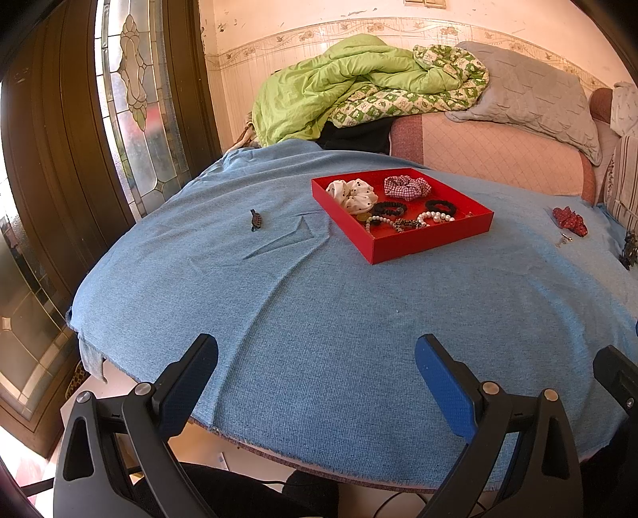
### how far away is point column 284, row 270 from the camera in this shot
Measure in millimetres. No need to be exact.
About 279mm

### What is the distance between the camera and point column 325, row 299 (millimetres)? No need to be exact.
About 241mm

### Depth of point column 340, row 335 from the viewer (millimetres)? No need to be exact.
About 206mm

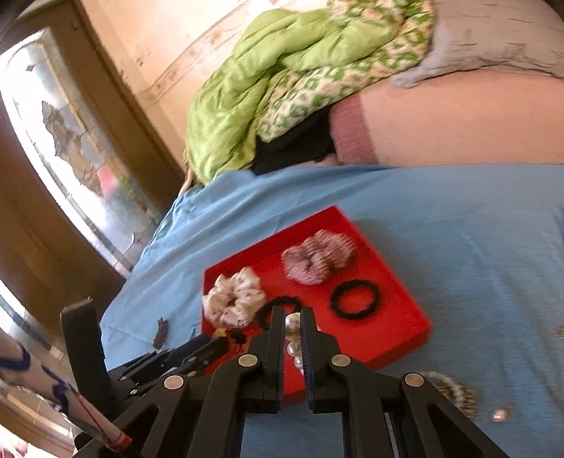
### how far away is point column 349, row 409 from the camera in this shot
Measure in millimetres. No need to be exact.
About 50mm

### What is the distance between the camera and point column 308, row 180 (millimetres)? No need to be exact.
About 509mm

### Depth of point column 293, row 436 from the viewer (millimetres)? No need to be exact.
About 159mm

